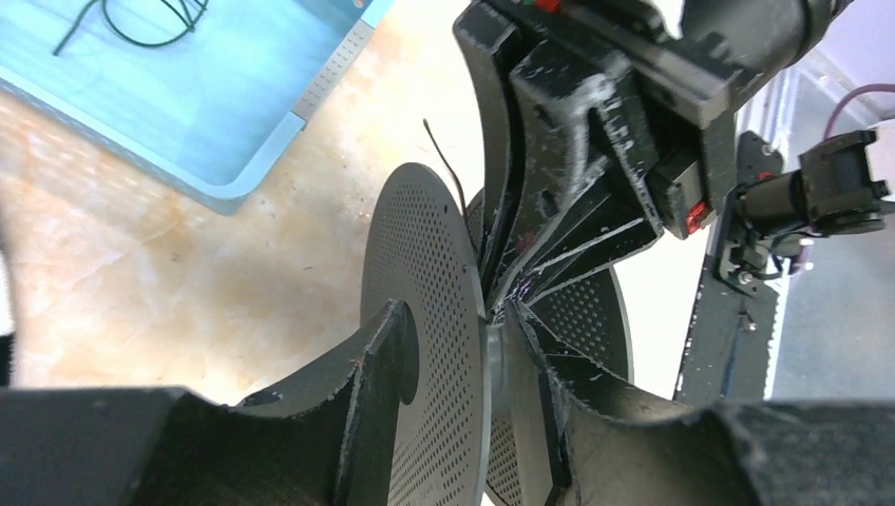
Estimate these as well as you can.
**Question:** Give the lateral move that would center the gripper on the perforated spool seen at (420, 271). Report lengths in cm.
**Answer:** 1.6 cm to the left.

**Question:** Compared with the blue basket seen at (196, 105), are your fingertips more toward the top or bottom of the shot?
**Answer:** Bottom.

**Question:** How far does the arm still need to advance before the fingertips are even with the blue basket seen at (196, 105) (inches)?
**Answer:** About 7.8 in.

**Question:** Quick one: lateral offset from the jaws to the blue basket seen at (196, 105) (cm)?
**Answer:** 18.0 cm to the left.

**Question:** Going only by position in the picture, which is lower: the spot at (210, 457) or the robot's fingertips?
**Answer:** The spot at (210, 457).

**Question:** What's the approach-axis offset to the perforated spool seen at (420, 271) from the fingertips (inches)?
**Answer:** About 1.8 in.

